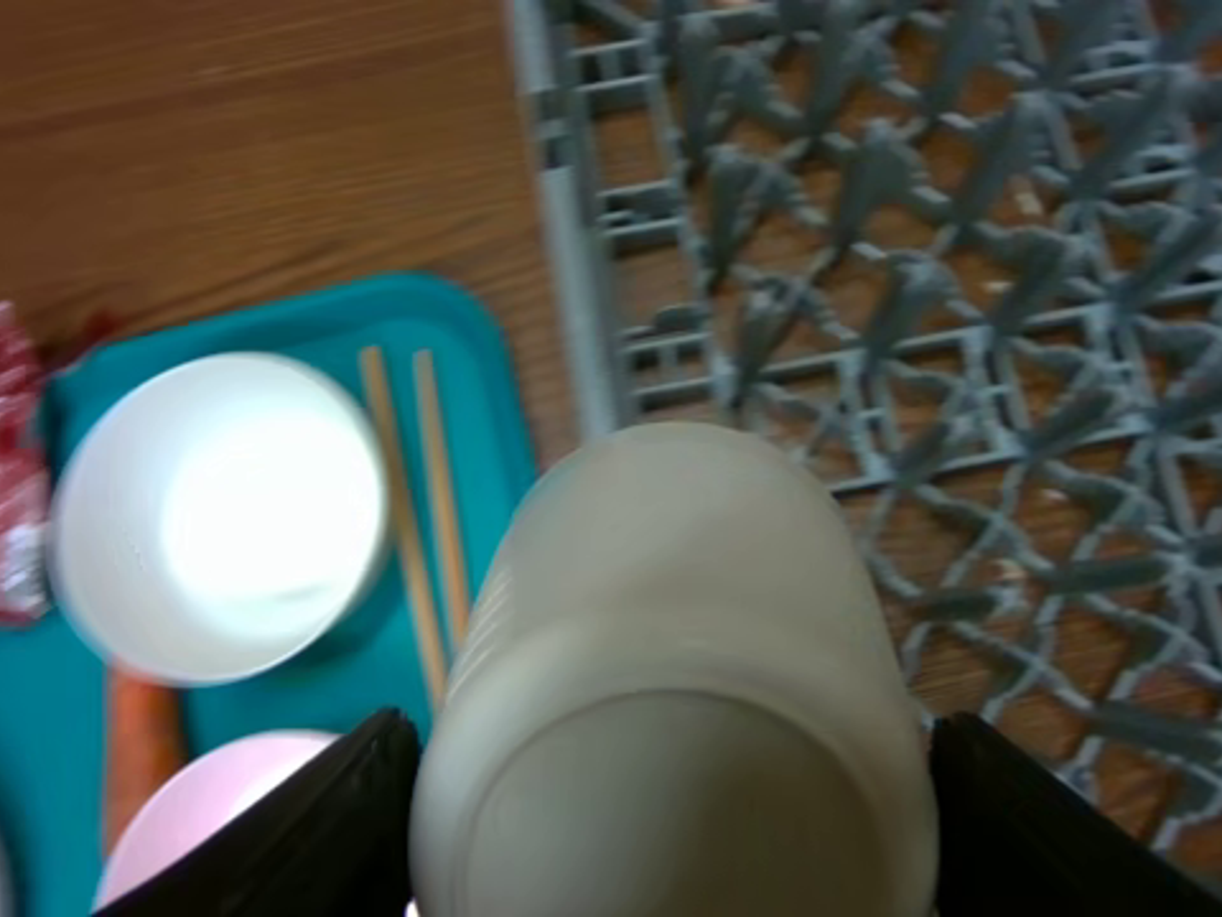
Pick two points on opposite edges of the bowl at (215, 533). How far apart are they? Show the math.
Real size: about 12.3 cm
Opposite edges: (69, 618), (366, 420)
Apparent size = sqrt((366 - 69)^2 + (618 - 420)^2) = 357 px
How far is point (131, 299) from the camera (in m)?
0.37
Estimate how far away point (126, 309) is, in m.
0.37
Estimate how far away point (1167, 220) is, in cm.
34.6
